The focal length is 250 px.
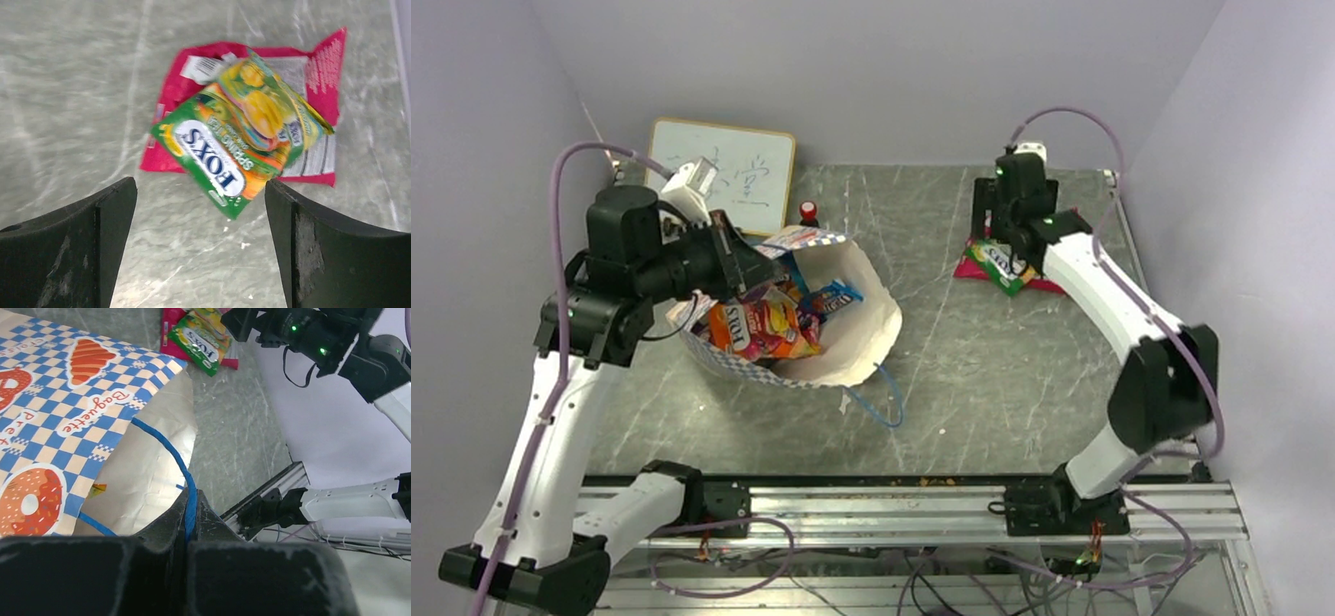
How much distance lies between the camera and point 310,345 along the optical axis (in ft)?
1.161

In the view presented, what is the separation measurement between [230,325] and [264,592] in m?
0.469

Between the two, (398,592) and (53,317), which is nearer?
(53,317)

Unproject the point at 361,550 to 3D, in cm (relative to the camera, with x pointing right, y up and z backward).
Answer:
(50.5, -28.0, -79.9)

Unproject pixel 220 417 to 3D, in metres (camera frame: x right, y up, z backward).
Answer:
(0.042, 0.123, -0.668)

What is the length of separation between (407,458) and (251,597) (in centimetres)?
84.3

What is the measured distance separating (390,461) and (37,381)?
32.82 inches

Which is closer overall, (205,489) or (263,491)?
(205,489)

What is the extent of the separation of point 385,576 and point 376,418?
2.068 ft

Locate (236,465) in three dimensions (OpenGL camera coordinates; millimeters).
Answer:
(86, -5, -679)

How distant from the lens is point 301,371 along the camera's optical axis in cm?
78.1

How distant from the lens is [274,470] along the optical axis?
2.579 ft

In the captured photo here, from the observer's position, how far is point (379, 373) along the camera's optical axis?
31.7 centimetres

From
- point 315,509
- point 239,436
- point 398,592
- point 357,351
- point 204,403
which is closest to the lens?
point 357,351

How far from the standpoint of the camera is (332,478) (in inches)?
33.06

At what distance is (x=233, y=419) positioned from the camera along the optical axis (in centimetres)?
70.2

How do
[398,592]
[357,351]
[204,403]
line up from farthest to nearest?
[398,592] → [204,403] → [357,351]

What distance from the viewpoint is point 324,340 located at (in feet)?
1.113

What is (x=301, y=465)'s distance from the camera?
35.19 inches

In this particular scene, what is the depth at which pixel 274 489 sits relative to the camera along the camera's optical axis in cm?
76.0

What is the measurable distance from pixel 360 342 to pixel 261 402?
48.5cm

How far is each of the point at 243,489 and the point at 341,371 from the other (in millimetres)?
403

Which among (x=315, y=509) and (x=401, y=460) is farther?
(x=401, y=460)
